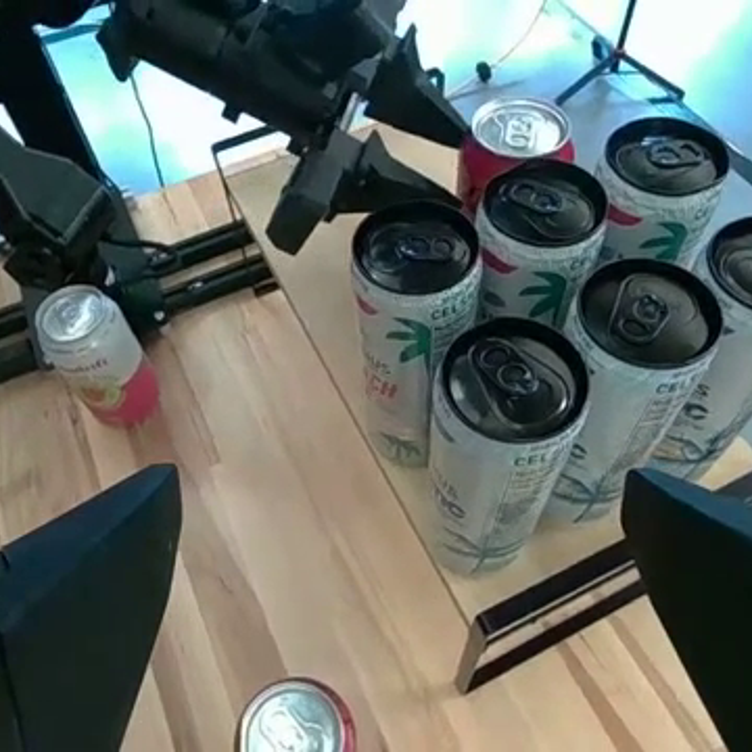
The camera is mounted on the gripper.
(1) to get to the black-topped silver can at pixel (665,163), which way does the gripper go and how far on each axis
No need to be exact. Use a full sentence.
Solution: Move the gripper 129 millimetres to the right, 38 millimetres up and 223 millimetres forward.
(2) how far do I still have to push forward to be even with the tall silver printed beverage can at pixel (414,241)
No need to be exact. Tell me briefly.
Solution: The tall silver printed beverage can at pixel (414,241): 198 millimetres.
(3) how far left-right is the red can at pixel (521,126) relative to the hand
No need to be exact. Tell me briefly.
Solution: Around 81 millimetres to the right.
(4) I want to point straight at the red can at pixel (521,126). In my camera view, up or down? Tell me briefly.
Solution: Up.
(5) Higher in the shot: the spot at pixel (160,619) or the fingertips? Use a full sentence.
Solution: In the shot, the fingertips appear higher than the spot at pixel (160,619).
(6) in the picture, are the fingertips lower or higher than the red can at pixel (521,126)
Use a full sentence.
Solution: The fingertips are lower in the picture.
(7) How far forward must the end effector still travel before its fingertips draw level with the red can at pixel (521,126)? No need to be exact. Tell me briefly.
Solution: The red can at pixel (521,126): 308 millimetres.
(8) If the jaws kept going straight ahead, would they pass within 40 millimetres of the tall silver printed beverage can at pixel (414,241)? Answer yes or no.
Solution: yes
